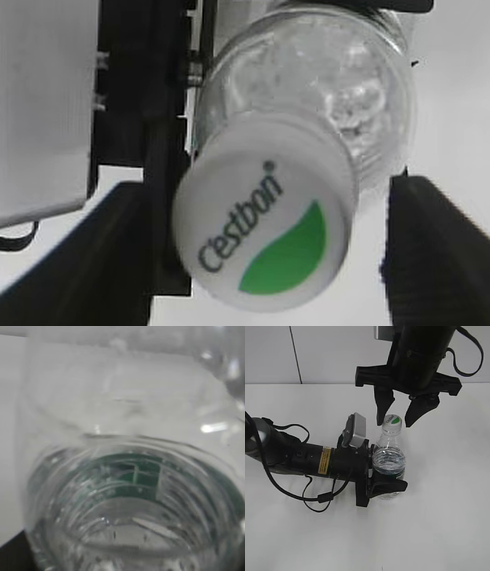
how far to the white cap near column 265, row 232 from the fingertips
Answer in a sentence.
That's about 5 mm.
